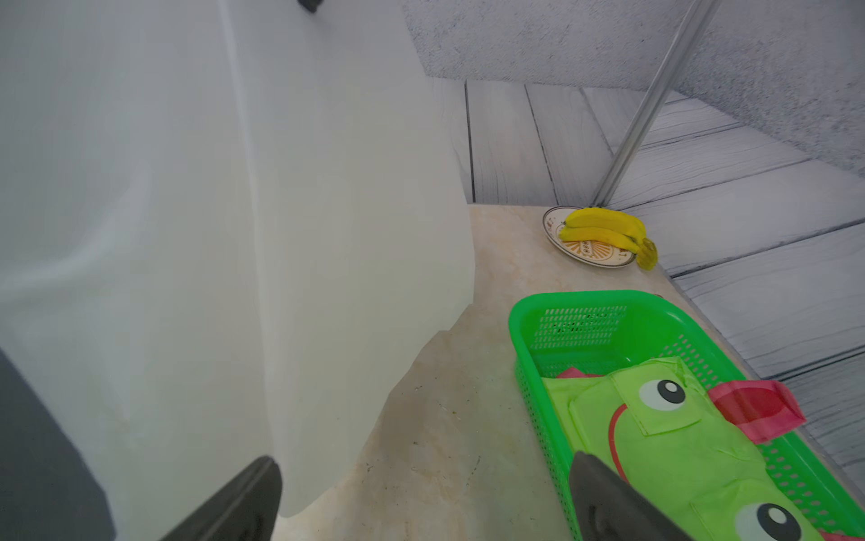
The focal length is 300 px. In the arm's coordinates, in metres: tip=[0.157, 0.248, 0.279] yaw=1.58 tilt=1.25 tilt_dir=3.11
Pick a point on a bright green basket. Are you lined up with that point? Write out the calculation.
Bright green basket: pixel (562, 300)
Where the gripper would land if it went straight down: below the picture
Gap right in the picture ≈ 0.198 m
Gap up in the picture ≈ 0.242 m
Picture right, in the arm's axes = (cos(yaw), sin(yaw)) = (cos(1.58), sin(1.58)) = (-0.009, 1.000)
Picture up, in the arm's axes = (-sin(yaw), cos(yaw)) = (-1.000, -0.009)
Move = gap right × picture right + gap up × picture up = 0.198 × (-0.009, 1.000) + 0.242 × (-1.000, -0.009) = (-0.244, 0.196) m
Goal = tip + move = (0.157, 0.248) + (-0.244, 0.196) = (-0.087, 0.444) m
Distance to move = √((-0.244)² + 0.196²) = 0.313 m
Lined up (within 0.02 m)? 0.313 ≥ 0.02, so no
